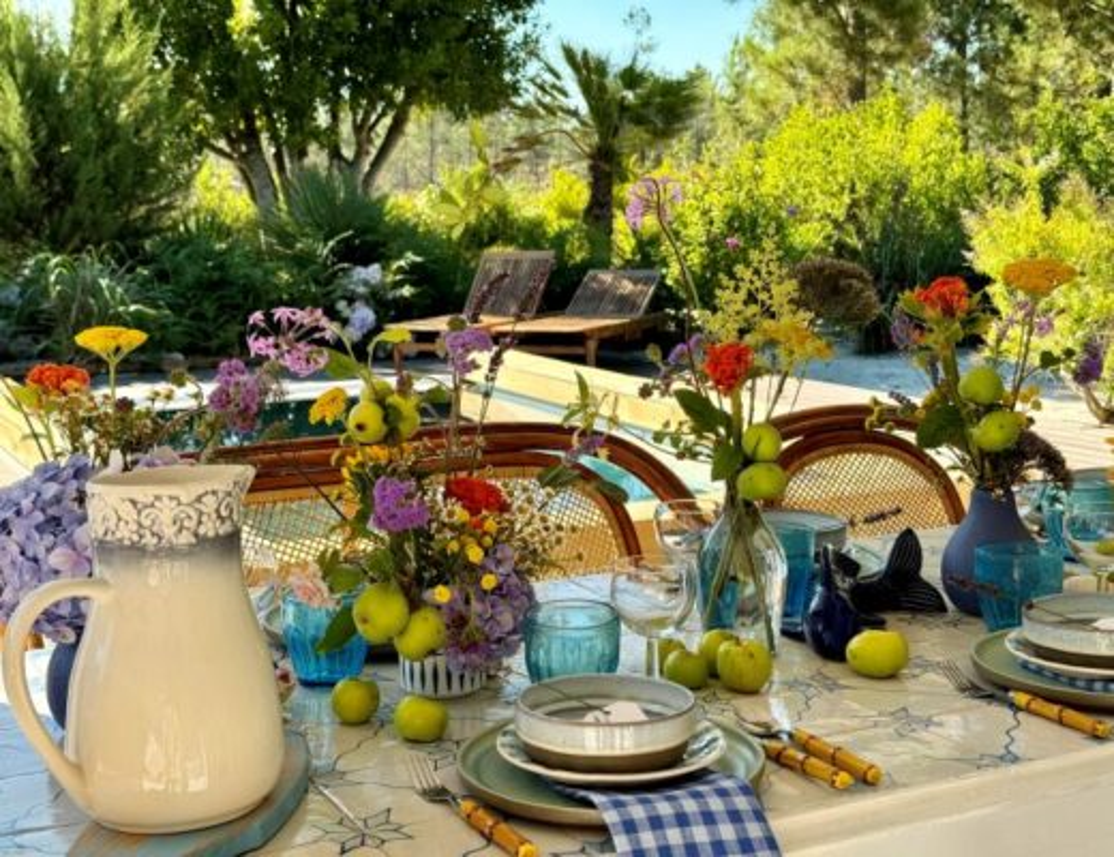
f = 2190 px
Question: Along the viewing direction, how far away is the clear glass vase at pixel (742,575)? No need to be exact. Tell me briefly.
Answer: It's 2.4 m away.

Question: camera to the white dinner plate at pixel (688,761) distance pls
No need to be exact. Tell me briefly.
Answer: About 2.0 m.

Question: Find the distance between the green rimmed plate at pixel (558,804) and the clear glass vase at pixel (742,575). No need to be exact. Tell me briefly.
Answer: Around 0.5 m.

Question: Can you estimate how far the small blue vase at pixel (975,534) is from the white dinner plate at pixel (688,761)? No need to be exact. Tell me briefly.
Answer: About 0.7 m apart.

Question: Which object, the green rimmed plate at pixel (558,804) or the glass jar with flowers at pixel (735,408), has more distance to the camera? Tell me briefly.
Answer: The glass jar with flowers is further away.

